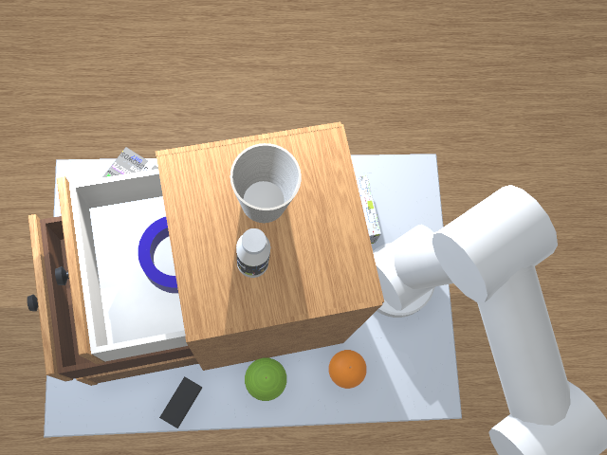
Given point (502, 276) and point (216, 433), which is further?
point (216, 433)

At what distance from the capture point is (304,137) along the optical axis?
3.601ft

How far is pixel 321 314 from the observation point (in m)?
1.03

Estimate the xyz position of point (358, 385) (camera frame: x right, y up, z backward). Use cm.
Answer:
(10.0, -29.0, -139.7)

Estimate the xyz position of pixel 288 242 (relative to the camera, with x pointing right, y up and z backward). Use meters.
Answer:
(-0.020, -0.020, -1.054)

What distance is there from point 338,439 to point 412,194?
2.626 feet

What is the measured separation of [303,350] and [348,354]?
9.0 cm

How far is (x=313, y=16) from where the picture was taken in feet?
7.74

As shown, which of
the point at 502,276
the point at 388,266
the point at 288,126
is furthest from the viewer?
the point at 288,126

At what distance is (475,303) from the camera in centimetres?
215.1

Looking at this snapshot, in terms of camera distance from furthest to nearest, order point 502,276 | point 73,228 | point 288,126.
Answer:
point 288,126 > point 73,228 > point 502,276

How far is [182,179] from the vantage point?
1.07 meters

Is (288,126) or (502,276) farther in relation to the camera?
(288,126)

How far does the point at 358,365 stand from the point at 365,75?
1.18 m

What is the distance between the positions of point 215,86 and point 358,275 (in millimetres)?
1357

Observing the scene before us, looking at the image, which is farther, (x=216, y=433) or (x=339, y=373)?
(x=216, y=433)

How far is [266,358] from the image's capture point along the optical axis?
138.5 cm

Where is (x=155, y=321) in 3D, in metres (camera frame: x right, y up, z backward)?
(-0.223, -0.142, -1.147)

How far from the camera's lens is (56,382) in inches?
54.92

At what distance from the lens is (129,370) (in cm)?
129.8

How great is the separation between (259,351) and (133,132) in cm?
112.4

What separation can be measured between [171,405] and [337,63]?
4.258ft

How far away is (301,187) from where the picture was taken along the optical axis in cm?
107.7
